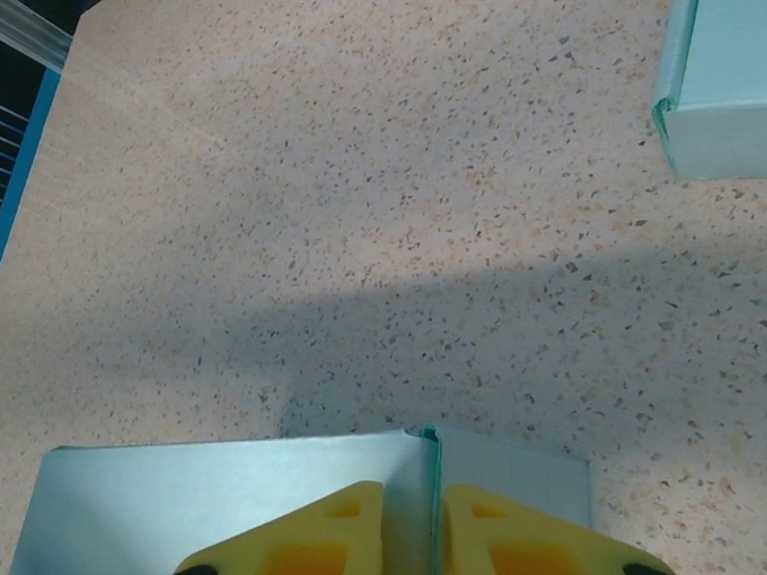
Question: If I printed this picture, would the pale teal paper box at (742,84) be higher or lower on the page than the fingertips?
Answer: In the picture, the pale teal paper box at (742,84) appears higher than the fingertips.

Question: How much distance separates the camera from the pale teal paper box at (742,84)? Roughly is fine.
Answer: Approximately 14 centimeters.

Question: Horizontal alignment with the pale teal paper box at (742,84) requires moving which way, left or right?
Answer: Should be right.

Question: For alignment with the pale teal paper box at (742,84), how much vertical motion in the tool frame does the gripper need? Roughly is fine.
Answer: Go 7 centimeters up.

